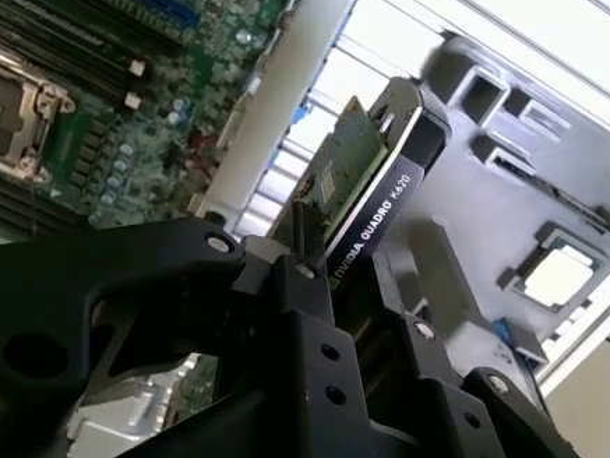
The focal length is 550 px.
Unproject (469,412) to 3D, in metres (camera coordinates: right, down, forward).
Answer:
(0.028, 0.031, 0.090)

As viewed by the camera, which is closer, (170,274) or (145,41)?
(170,274)

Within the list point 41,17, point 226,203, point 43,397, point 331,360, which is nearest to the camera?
point 43,397

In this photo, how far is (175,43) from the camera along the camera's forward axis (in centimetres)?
34.7

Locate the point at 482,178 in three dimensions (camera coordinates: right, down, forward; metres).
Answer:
(0.129, -0.037, 0.402)

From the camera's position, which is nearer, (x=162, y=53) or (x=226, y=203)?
(x=226, y=203)

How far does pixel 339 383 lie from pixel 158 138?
32.1 centimetres

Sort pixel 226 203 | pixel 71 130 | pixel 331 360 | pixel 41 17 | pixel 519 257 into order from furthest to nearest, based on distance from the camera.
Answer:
pixel 519 257 > pixel 71 130 > pixel 41 17 > pixel 226 203 > pixel 331 360

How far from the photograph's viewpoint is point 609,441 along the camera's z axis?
5.711 feet

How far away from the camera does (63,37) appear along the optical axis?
1.136 ft

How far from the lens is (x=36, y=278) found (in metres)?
0.08

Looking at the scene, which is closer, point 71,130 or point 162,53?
point 162,53

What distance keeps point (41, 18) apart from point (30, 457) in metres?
0.34

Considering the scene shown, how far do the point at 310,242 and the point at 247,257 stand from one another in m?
0.02

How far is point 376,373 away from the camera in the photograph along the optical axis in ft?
0.38

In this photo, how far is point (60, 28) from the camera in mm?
344

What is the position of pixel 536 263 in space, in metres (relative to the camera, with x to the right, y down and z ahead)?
(0.178, 0.026, 0.420)

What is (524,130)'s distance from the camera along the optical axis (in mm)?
384

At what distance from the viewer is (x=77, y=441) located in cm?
29.7

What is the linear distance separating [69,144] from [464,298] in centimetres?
27.6

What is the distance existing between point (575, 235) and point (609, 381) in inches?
58.16

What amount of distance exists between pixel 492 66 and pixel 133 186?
0.26 metres

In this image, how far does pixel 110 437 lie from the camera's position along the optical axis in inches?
11.72
